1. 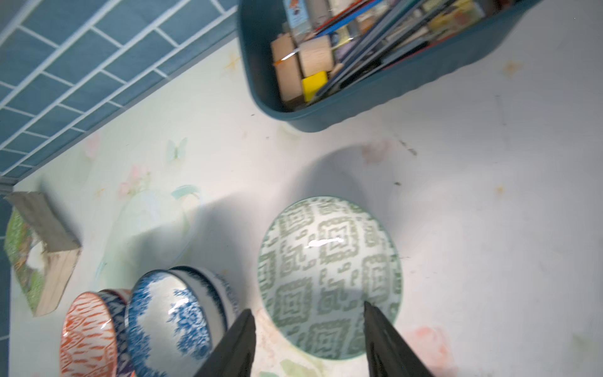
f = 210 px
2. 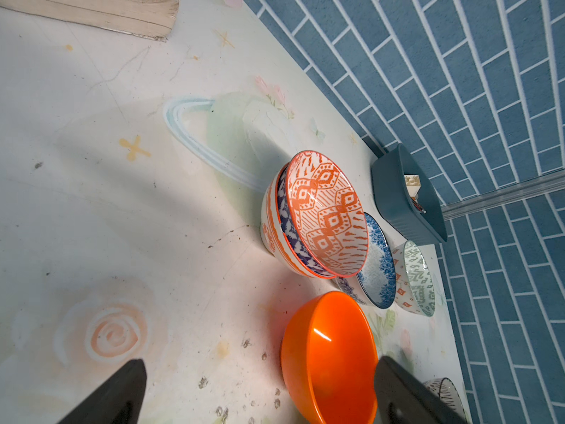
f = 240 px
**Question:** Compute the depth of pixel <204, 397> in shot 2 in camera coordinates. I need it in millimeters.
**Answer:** Roughly 166 millimeters from the viewpoint.

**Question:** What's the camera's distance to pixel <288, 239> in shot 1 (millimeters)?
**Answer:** Looks like 212 millimeters.

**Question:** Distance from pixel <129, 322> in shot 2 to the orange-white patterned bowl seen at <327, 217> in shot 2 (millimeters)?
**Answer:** It comes to 215 millimeters.

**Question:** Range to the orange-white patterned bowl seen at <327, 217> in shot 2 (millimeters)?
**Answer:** Estimated at 283 millimeters.

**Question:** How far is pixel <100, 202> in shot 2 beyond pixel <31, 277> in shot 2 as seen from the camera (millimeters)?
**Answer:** It's 38 millimeters farther away.

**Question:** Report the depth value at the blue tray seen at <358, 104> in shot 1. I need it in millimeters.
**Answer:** Estimated at 207 millimeters.

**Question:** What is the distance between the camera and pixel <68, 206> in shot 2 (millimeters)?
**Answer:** The camera is 142 millimeters from pixel <68, 206> in shot 2.

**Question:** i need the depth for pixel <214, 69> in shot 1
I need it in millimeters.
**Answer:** Roughly 322 millimeters from the viewpoint.

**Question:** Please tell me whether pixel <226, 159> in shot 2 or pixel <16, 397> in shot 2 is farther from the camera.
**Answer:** Pixel <226, 159> in shot 2 lies farther out.

